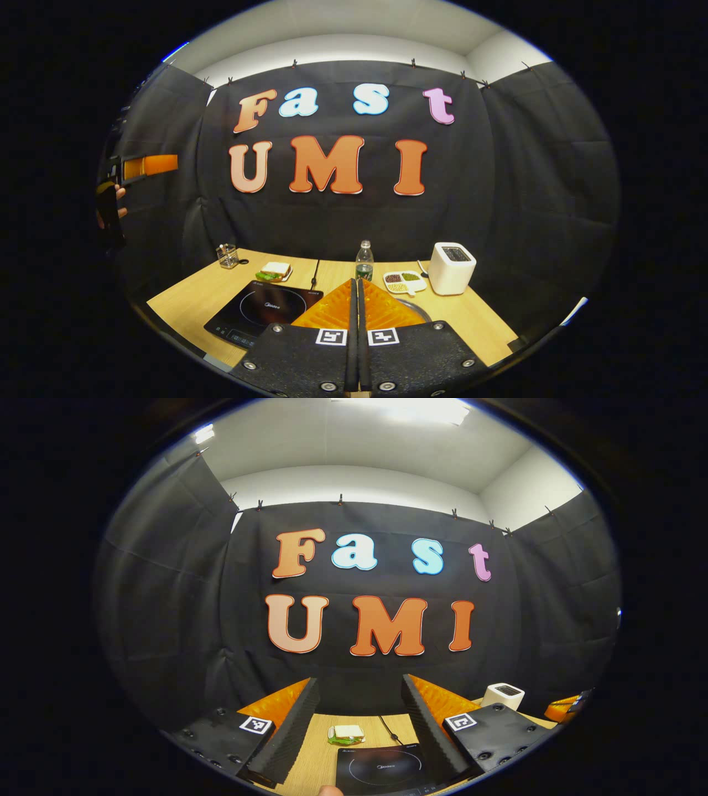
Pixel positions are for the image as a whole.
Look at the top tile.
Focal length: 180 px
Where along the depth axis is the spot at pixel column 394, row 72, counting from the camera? 748 millimetres.
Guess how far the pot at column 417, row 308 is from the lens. 425 millimetres.
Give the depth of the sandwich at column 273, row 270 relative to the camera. 582 millimetres.
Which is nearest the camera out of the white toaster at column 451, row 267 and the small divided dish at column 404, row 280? The white toaster.
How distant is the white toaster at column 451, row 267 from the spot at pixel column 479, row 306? 211 millimetres.
